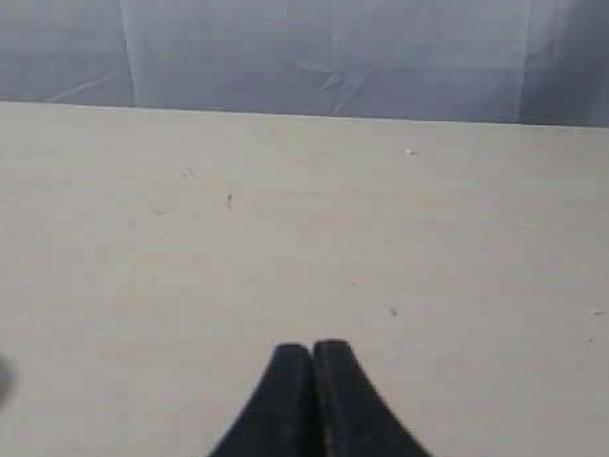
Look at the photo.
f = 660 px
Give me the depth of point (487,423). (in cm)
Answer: 36.8
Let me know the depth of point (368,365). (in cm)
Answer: 40.1
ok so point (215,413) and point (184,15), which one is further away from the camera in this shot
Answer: point (184,15)
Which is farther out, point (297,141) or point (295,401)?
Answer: point (297,141)
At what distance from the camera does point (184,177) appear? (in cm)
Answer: 59.6
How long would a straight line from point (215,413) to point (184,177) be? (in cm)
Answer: 27.9
